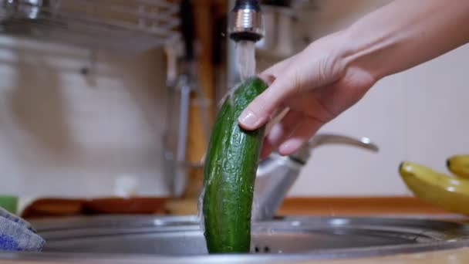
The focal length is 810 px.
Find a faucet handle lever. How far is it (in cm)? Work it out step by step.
Location: (332, 140)
Edges: (290, 155), (370, 140)
Span in the image = √((370 - 290)² + (155 - 140)²) = 81 px
Physical span ≈ 13.1 cm
Depth = focal length × physical span / span in the image = 810 × 13.1 / 81 = 131.0 cm
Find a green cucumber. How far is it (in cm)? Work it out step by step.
Location: (231, 174)
Edges: (222, 252), (245, 80)
Span in the image = √((245 - 222)² + (252 - 80)²) = 174 px
Physical span ≈ 19.0 cm
Depth = focal length × physical span / span in the image = 810 × 19.0 / 174 = 88.4 cm
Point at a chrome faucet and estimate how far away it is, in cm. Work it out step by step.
Location: (288, 172)
Edges: (253, 203), (367, 138)
Span in the image = √((367 - 253)² + (203 - 138)²) = 131 px
Physical span ≈ 21.0 cm
Depth = focal length × physical span / span in the image = 810 × 21.0 / 131 = 129.8 cm
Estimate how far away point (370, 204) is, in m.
1.570
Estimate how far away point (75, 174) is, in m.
1.703
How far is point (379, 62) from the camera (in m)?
1.036
